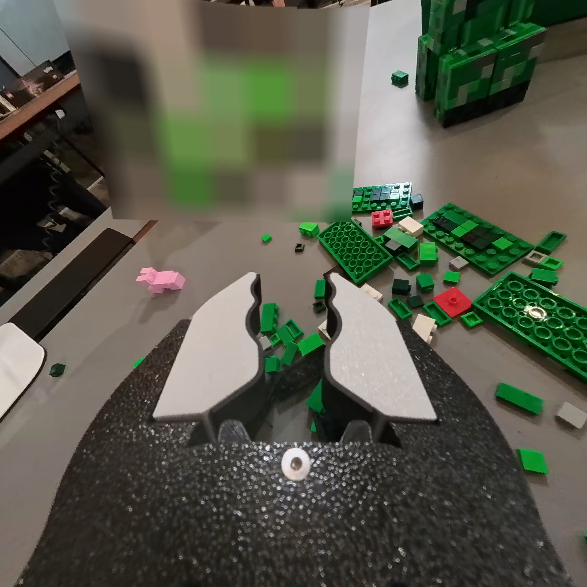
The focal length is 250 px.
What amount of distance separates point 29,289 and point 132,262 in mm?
214

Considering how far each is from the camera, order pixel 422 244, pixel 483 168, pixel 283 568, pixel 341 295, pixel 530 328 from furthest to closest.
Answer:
1. pixel 483 168
2. pixel 422 244
3. pixel 530 328
4. pixel 341 295
5. pixel 283 568

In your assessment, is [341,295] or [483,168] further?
[483,168]

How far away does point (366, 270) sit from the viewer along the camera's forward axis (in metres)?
0.184

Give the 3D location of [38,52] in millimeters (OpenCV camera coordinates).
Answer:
(-2451, -2321, 2372)

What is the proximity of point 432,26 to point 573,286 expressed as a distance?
258 mm

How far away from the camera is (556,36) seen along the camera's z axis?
25.7 centimetres

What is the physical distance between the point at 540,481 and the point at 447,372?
8.7 cm

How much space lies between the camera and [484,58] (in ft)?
0.659

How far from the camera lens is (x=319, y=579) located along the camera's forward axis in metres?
0.037

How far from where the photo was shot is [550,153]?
0.188 m

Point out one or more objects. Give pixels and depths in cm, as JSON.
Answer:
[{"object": "red tile", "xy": [452, 301], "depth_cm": 15.3}]

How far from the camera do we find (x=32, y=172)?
1.146 meters

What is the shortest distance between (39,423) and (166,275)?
172mm

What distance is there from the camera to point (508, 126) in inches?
8.52

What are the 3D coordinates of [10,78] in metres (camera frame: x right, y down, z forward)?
(-1.807, -1.375, 1.574)

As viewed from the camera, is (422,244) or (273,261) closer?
(422,244)

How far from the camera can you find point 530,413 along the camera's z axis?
0.117 m
